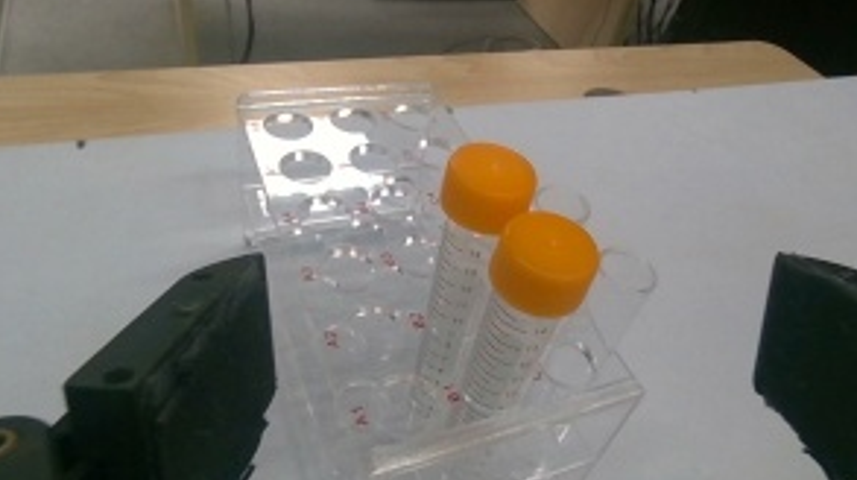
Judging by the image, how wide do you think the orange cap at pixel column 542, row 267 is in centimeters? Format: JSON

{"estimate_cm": 2.0}

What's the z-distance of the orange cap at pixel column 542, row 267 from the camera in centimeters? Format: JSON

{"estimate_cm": 12.4}

